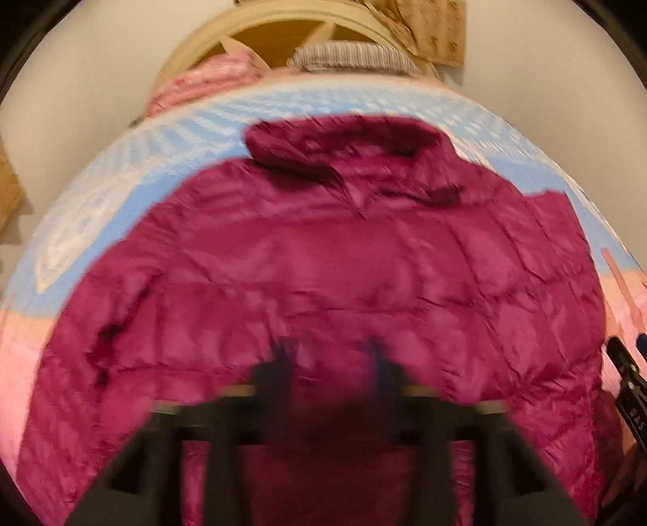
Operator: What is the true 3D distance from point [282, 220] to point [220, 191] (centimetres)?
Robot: 8.6 cm
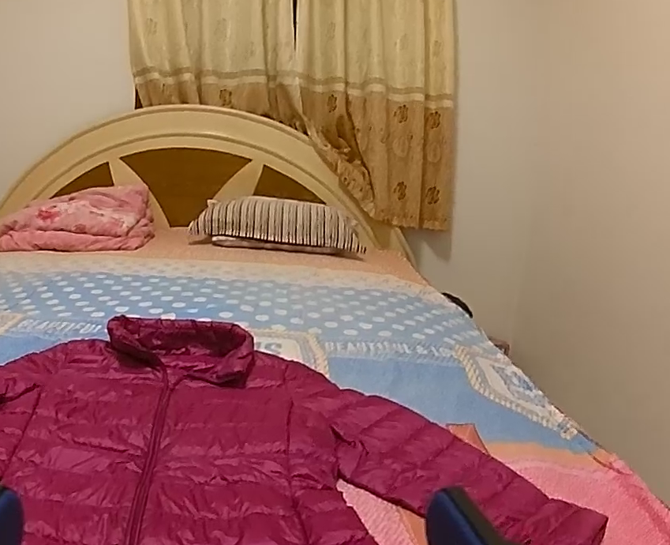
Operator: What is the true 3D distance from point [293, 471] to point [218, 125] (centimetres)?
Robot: 173.8 cm
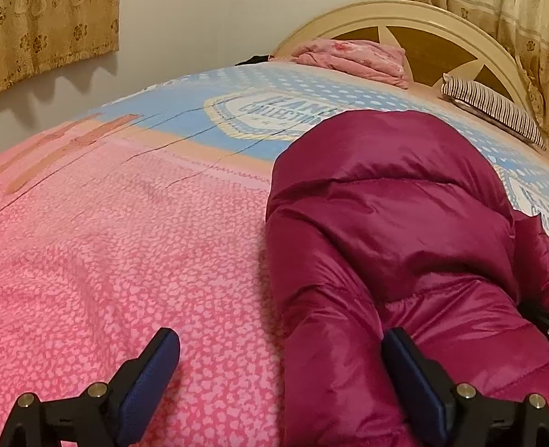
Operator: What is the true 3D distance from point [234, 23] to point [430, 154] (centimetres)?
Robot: 213.7 cm
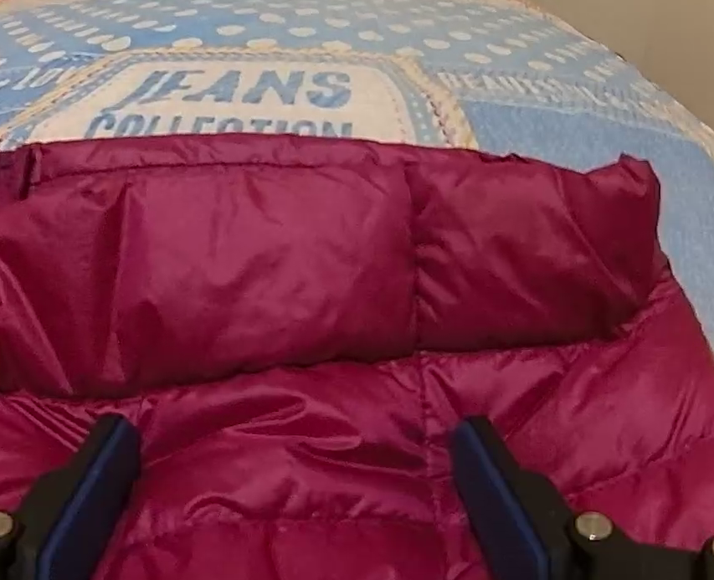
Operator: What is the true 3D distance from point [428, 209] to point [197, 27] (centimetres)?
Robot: 47.9 cm
